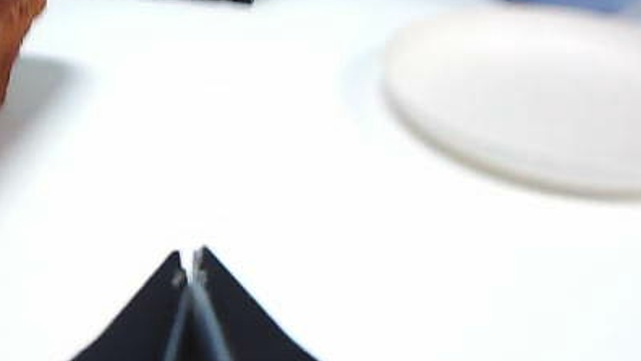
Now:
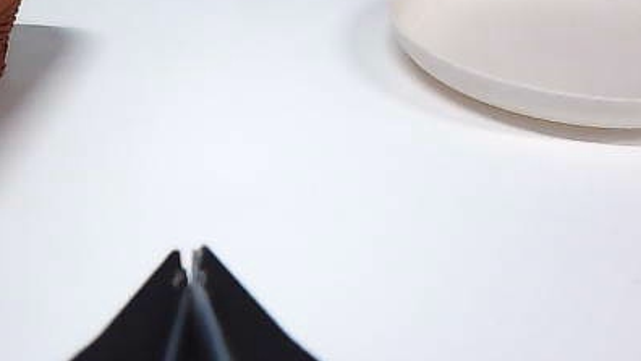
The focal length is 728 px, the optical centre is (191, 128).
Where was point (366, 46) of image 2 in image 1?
[358, 94]
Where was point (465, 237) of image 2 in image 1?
[448, 289]
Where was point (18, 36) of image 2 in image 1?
[20, 66]
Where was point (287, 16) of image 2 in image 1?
[283, 61]
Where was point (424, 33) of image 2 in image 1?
[415, 85]
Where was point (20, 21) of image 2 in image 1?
[22, 53]
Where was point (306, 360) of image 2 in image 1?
on the gripper
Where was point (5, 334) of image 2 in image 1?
out of view
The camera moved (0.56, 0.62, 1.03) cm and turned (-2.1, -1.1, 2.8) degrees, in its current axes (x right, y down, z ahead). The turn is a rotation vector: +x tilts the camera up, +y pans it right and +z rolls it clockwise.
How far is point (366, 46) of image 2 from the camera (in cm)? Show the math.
In image 1: (358, 94)
Lens distortion: small
Without the rotation = (358, 94) rotated by (2.1, 1.1, -2.8) degrees = (371, 58)
Disparity in y = 58 − 46 = 12 px
Pixels from centre = 58 − 128 = -70 px
Depth = (focal length × move down − pixels from centre × move ahead) ÷ disparity = (728 × 0.62 − (-70) × 1.03) ÷ 12 = (451.36 − (-72.1)) ÷ 12 = 523.46 ÷ 12 = 43.6 cm
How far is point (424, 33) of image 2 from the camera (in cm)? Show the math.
In image 1: (415, 85)
Lens distortion: small
Without the rotation = (415, 85) rotated by (2.1, 1.1, -2.8) degrees = (428, 46)
Disparity in y = 46 − 33 = 13 px
Pixels from centre = 46 − 128 = -82 px
Depth = (focal length × move down − pixels from centre × move ahead) ÷ disparity = (728 × 0.62 − (-82) × 1.03) ÷ 13 = (451.36 − (-84.46)) ÷ 13 = 535.82 ÷ 13 = 41.2 cm
